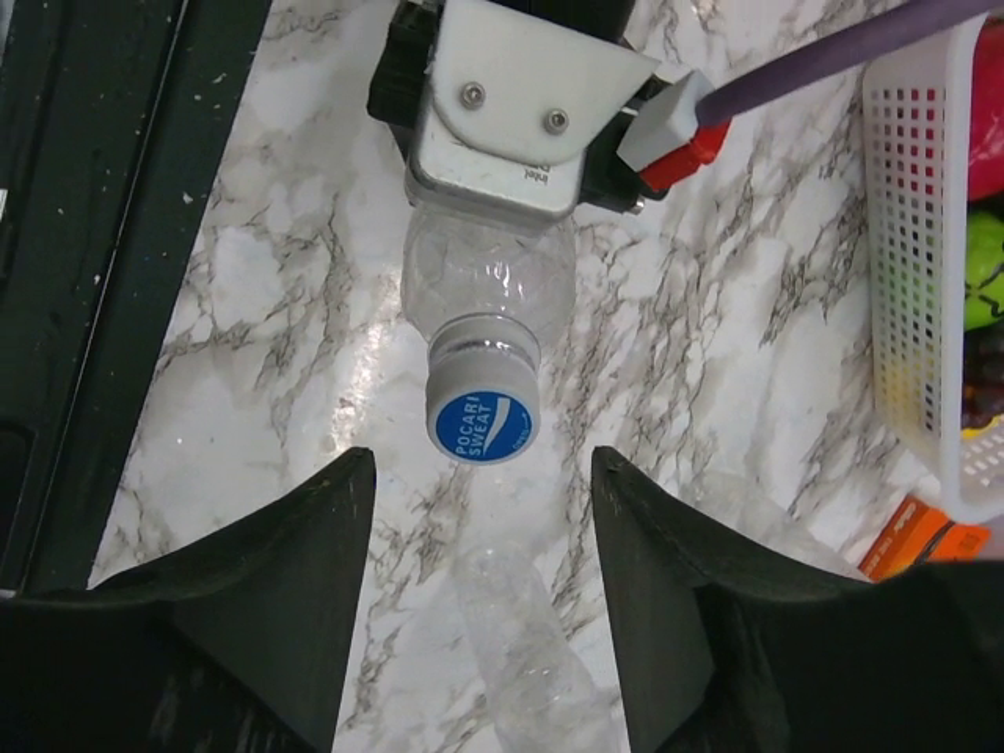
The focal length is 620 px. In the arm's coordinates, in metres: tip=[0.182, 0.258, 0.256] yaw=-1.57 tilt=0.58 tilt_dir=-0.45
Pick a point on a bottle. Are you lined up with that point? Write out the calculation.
Bottle: pixel (545, 705)
Where the gripper would land: (465, 432)
Error right in the image ≈ 0.060 m
Error up in the image ≈ -0.219 m
Image right, in the arm's axes = (cos(yaw), sin(yaw)) = (cos(-1.57), sin(-1.57)) = (0.001, -1.000)
Image up, in the arm's axes = (-sin(yaw), cos(yaw)) = (1.000, 0.001)
Move = error right × image right + error up × image up = 0.060 × (0.001, -1.000) + (-0.219) × (1.000, 0.001) = (-0.219, -0.060) m
Target = tip + move = (0.182, 0.258) + (-0.219, -0.060) = (-0.037, 0.198) m
Length of the move = √((-0.219)² + (-0.060)²) = 0.227 m
Lined up (within 0.02 m)? 0.227 ≥ 0.02, so no
